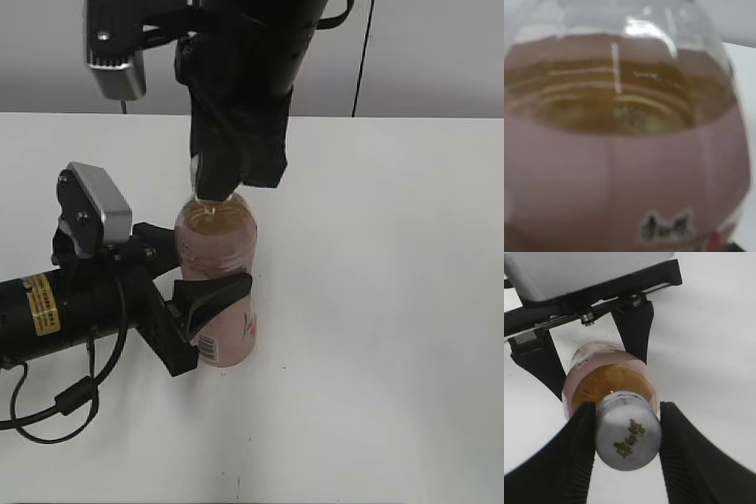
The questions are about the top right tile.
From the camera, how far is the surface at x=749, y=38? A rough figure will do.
0.56 metres
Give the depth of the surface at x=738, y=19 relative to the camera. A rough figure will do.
0.56 metres
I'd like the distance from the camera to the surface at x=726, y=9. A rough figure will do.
0.55 metres
